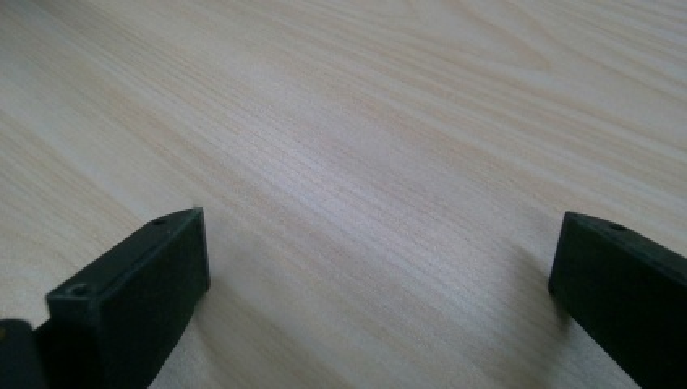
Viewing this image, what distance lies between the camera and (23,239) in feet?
0.346

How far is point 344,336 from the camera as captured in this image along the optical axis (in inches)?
3.69

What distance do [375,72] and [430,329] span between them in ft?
0.305

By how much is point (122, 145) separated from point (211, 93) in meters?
0.035

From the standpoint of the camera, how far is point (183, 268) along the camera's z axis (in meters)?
0.073

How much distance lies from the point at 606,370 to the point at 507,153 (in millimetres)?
67

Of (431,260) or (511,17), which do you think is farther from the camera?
(511,17)

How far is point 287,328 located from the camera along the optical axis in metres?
0.095

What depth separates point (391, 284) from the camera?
10.0 centimetres

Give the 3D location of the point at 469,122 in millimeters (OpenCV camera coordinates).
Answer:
(44, -25, 124)

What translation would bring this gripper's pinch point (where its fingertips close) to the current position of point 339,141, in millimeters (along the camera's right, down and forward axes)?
(-10, -24, 8)

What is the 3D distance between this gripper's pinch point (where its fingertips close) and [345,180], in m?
0.014

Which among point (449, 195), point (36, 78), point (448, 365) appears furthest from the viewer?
point (36, 78)

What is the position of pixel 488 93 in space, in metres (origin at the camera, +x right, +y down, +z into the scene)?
(0.054, -0.037, 0.130)

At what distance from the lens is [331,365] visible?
9.1 centimetres

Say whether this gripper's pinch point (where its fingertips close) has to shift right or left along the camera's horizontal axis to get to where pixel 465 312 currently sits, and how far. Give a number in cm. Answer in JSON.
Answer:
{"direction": "right", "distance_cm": 2.5}

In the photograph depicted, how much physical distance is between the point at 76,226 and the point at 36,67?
0.076m

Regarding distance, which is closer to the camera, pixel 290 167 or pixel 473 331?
pixel 473 331

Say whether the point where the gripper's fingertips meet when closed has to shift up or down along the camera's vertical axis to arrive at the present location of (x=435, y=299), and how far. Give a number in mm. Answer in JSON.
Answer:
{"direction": "down", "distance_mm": 23}

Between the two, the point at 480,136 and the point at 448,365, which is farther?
the point at 480,136

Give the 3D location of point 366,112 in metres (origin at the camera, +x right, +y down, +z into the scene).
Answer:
(0.009, -0.029, 0.126)

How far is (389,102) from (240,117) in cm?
5.4

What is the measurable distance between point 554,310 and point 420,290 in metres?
0.037

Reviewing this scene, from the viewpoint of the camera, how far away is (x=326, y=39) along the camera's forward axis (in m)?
0.142

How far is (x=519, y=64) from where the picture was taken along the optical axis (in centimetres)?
13.6

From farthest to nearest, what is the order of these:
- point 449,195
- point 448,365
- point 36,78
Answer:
1. point 36,78
2. point 449,195
3. point 448,365

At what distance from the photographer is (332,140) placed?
12.1cm
